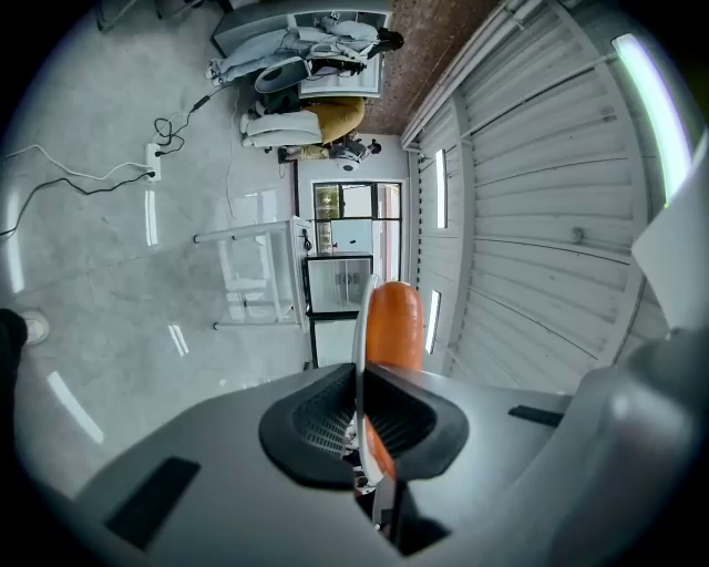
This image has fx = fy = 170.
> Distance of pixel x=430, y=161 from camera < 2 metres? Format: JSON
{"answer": false}
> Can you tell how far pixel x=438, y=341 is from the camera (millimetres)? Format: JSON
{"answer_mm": 2721}
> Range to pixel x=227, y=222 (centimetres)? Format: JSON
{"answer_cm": 121.3}
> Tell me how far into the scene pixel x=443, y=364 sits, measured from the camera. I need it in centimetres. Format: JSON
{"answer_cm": 247.2}
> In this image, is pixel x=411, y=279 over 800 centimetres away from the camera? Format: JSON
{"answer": false}
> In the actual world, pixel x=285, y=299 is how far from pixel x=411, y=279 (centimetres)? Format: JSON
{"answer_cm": 330.8}
